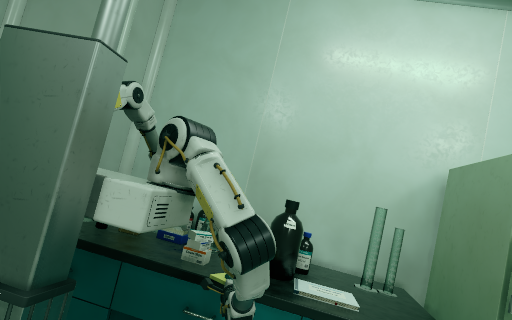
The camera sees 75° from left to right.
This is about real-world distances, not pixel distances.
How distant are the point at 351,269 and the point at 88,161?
150.6cm

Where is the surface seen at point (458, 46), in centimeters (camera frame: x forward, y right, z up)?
(177.8, 107.9, 60.5)

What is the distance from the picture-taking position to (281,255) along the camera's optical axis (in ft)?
4.149

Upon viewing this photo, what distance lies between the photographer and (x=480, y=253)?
1.191m

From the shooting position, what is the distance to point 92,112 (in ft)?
1.820

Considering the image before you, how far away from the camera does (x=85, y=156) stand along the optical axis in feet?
1.840

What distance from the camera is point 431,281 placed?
156.9 centimetres

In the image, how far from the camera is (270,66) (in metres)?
1.941

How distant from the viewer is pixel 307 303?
105.7 centimetres

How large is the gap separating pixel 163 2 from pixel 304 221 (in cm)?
156.1

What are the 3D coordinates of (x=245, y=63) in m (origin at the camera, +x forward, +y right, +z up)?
(1.970, -0.062, 0.569)

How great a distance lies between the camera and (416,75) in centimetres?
179.6

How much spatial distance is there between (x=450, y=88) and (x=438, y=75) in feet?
0.303

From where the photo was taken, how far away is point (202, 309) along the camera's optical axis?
108.3 cm

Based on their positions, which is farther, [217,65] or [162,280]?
[217,65]

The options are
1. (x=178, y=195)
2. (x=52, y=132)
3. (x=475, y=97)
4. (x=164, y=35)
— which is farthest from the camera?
(x=164, y=35)

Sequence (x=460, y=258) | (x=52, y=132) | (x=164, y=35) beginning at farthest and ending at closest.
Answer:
(x=164, y=35) > (x=460, y=258) > (x=52, y=132)

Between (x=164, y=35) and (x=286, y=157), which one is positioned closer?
(x=286, y=157)

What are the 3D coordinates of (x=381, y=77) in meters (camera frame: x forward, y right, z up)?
(1.826, 0.686, 0.451)

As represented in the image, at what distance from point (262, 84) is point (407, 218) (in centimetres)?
106.9

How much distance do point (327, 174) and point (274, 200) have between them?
12.66 inches

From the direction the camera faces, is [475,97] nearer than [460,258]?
No

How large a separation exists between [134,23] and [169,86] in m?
0.390
